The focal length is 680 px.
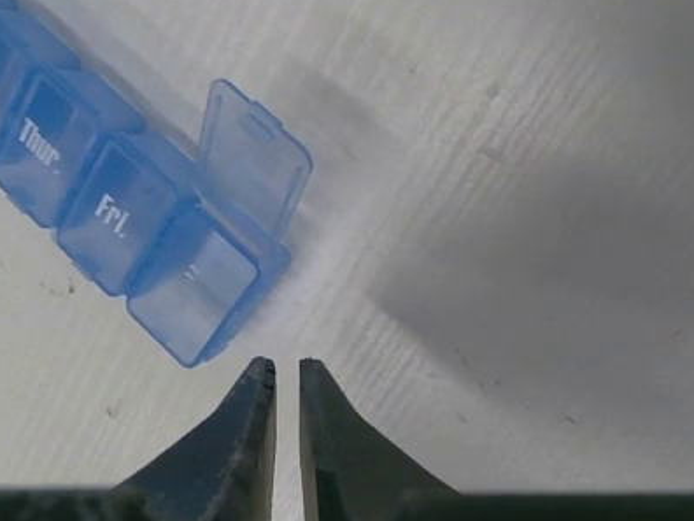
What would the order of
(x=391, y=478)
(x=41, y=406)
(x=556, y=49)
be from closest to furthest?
1. (x=391, y=478)
2. (x=556, y=49)
3. (x=41, y=406)

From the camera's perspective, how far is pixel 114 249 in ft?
0.58

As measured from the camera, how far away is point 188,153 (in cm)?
18.9

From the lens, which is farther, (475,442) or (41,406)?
(41,406)

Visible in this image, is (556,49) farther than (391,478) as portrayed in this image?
Yes

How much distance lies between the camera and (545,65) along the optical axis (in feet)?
0.50

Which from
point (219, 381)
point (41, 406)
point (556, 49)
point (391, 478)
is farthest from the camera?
point (41, 406)

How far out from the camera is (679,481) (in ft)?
0.52

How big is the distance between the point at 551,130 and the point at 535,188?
13 mm

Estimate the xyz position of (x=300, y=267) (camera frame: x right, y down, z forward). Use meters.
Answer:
(-0.013, 0.002, 0.184)

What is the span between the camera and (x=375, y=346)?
0.18m

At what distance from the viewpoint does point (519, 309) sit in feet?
0.54

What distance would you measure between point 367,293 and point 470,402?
3.8 centimetres

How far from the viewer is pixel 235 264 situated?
171 mm

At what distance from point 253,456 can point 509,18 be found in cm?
11.2

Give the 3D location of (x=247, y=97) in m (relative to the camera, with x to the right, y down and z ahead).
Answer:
(-0.026, -0.042, 0.179)

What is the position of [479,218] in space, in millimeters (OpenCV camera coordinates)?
(31, -10, 164)

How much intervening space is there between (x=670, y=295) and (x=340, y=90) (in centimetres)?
8.9

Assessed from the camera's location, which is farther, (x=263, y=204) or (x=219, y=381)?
(x=219, y=381)

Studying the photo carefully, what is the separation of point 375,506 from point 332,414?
0.04 meters

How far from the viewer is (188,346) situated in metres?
0.18

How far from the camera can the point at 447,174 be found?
165 millimetres
